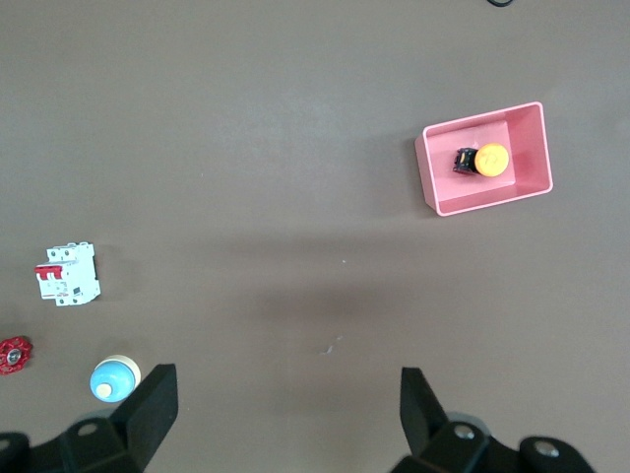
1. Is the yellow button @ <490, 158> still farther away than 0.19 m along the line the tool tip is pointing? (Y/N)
Y
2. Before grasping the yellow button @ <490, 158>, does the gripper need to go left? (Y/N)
N
